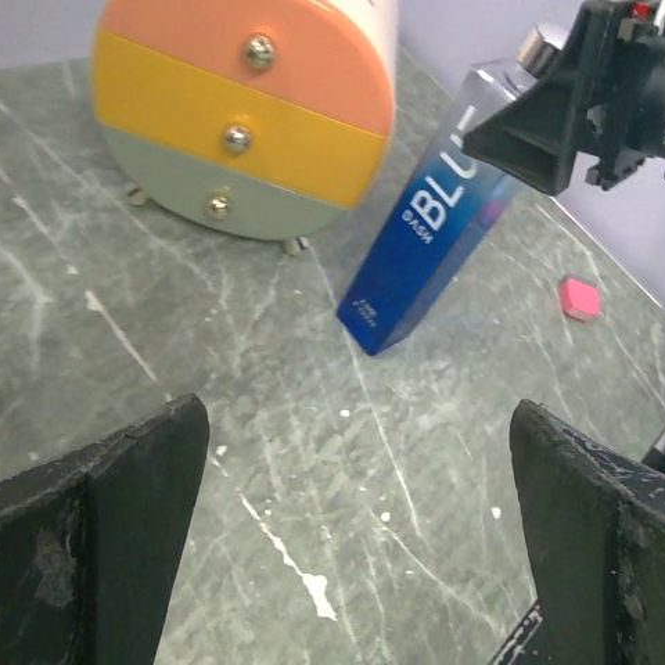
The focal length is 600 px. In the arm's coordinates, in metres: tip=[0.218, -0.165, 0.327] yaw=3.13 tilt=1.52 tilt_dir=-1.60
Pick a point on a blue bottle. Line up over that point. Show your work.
Blue bottle: at (457, 193)
Spot straight below the gripper: (183, 629)
Offset right in the image: about 0.113 m
Offset up in the image: about 0.262 m
Image right, in the arm's axes = (cos(yaw), sin(yaw)) = (cos(3.13), sin(3.13)) = (-1.000, 0.012)
Image up, in the arm's axes = (-sin(yaw), cos(yaw)) = (-0.012, -1.000)
Move = offset right * image right + offset up * image up = 0.113 * (-1.000, 0.012) + 0.262 * (-0.012, -1.000) = (-0.116, -0.261) m
Target = tip + move = (0.218, -0.165) + (-0.116, -0.261) = (0.102, -0.426) m
Distance to move = sqrt((-0.116)^2 + (-0.261)^2) = 0.286 m
Lined up before moving (within 0.02 m)? 0.286 >= 0.02, so no
